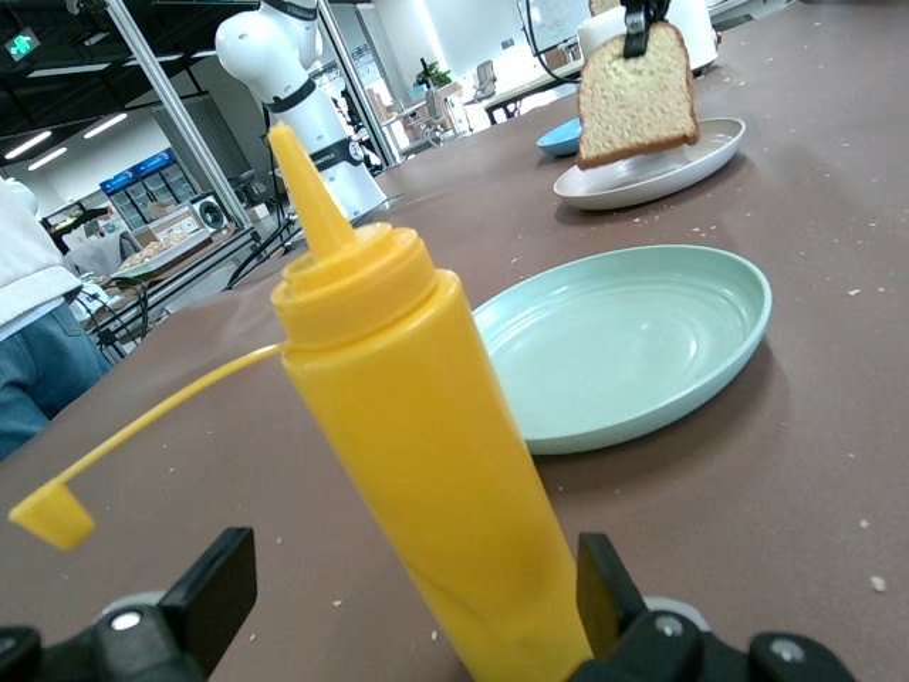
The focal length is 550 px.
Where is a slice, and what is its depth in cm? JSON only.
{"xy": [635, 103], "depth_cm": 52.7}
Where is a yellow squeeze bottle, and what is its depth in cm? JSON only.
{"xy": [387, 361], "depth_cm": 10.6}
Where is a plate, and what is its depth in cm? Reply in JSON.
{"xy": [642, 178], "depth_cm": 55.0}
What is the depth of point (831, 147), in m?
0.467
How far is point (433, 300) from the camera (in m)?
0.109
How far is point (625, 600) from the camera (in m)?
0.114
